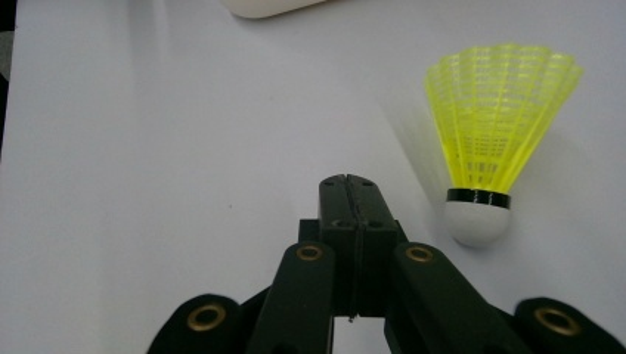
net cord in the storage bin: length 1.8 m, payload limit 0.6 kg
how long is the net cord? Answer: 1.8 m
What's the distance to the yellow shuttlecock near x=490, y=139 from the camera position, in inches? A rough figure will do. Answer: 5
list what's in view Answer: shuttlecock, black gripper, white surface, edge of a pale object
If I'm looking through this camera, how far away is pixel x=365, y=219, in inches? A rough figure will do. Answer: 3
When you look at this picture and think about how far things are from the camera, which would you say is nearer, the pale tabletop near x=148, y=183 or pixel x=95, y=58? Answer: pale tabletop near x=148, y=183
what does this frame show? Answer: A closed black gripper over a white surface, with a yellow shuttlecock lying to its right and the edge of a pale object at the top.
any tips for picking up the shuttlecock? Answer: Grip it by the firm rounded base and avoid crushing the flexible skirt.
